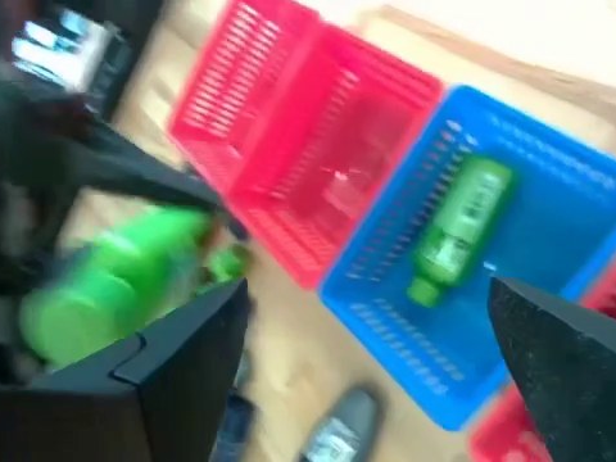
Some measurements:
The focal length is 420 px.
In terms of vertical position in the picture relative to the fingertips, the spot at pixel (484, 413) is further down.
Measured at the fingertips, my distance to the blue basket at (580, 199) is 183 millimetres.
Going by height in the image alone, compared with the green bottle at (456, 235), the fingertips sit lower.
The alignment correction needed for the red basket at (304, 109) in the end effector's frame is 37 millimetres left and 29 millimetres up.
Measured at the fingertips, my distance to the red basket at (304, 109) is 242 millimetres.
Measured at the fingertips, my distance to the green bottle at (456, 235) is 152 millimetres.
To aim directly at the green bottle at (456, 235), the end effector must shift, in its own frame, down.
